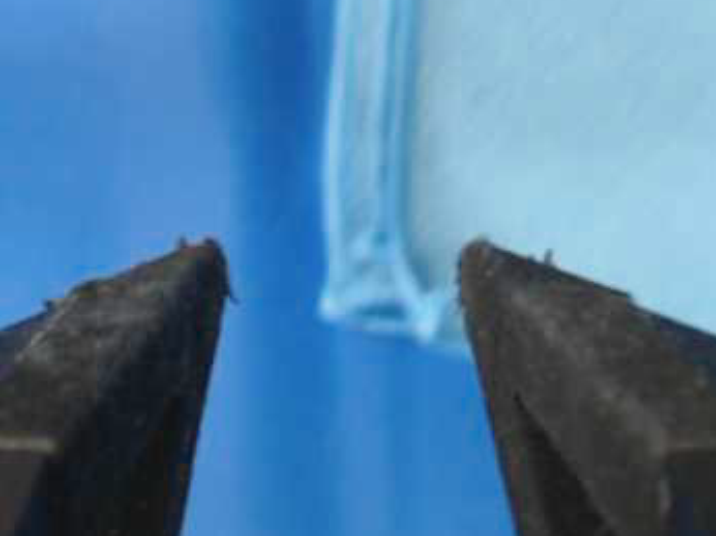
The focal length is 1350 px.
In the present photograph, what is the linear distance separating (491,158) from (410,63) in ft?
0.096

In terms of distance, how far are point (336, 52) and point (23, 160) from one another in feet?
0.260

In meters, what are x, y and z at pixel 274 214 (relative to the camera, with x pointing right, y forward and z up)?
(-0.020, 0.313, 0.013)

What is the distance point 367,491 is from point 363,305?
0.041 meters

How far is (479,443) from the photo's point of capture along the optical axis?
30.0cm

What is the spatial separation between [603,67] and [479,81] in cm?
2.8

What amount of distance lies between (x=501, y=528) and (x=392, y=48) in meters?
0.112

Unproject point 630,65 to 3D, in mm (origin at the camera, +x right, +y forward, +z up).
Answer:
(62, 307, 46)

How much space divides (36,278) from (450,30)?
0.113 metres

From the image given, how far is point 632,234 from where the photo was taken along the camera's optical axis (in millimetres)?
303

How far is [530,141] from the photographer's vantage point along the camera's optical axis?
12.09 inches

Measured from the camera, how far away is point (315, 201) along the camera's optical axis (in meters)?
0.313

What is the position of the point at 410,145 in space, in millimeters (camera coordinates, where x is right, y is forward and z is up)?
(12, 310, 28)

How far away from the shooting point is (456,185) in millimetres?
308

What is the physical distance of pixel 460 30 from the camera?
0.311m

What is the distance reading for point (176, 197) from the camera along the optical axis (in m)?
0.315

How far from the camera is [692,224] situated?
30.1 centimetres

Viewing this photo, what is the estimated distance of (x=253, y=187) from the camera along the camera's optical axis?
314 millimetres
